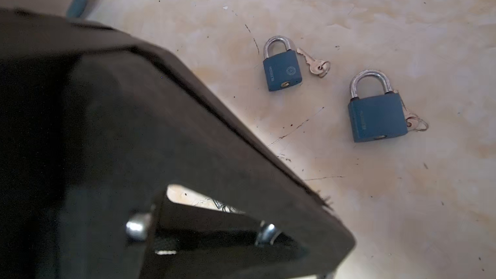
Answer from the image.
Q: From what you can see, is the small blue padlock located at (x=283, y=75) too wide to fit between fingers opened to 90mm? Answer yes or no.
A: No.
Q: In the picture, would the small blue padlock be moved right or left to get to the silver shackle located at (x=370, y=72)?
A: right
